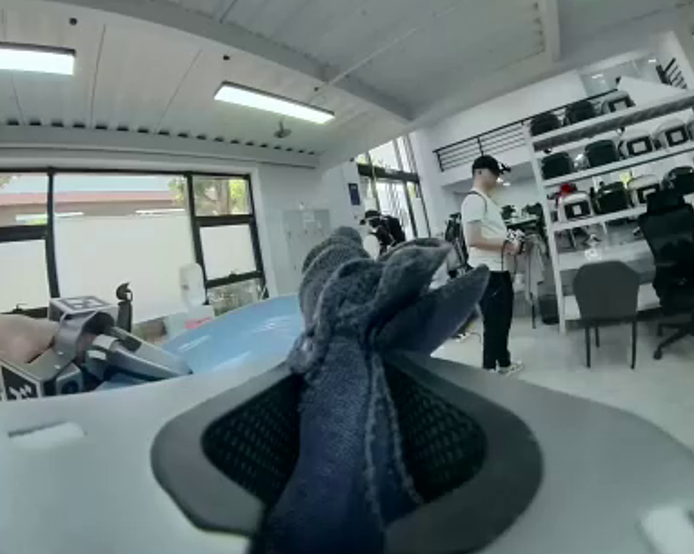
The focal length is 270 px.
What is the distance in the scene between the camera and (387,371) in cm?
9.8

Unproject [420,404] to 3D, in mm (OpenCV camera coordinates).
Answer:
(22, 40, 83)

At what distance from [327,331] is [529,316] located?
3.29 m

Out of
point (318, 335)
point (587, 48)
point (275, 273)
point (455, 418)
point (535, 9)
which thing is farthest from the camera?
point (275, 273)

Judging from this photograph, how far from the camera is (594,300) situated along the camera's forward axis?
1405mm

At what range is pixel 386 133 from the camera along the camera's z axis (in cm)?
343.7

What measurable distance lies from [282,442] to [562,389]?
7.003 ft

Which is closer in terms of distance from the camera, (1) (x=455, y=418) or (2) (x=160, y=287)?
(1) (x=455, y=418)

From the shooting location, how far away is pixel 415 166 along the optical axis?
528.1 cm

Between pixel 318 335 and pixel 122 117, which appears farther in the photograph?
pixel 122 117

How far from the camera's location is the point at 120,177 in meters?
2.57

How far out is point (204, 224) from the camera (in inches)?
130.74

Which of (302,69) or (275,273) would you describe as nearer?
(302,69)

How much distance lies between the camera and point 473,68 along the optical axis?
2.29 m

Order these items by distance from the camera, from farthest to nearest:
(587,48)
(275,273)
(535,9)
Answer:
(275,273), (587,48), (535,9)

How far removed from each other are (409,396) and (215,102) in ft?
10.35

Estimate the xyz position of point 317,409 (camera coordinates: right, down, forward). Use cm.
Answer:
(-1.0, 4.7, 9.5)

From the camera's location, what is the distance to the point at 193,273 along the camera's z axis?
2.77m

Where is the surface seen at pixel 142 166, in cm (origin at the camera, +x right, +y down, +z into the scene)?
(-246.1, -120.9, 265.7)

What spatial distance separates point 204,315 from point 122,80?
2.40 metres

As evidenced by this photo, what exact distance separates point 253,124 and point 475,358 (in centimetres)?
352.1

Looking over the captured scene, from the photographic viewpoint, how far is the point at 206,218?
10.936ft

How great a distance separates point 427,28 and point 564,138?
1.60m
